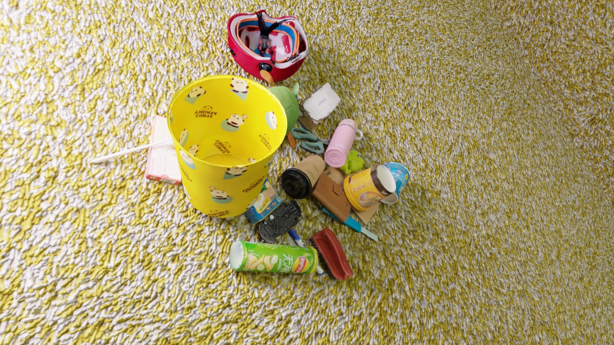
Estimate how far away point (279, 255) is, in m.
1.032
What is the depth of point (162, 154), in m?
1.016
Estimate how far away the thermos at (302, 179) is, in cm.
121.2
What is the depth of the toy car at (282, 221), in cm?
113.5
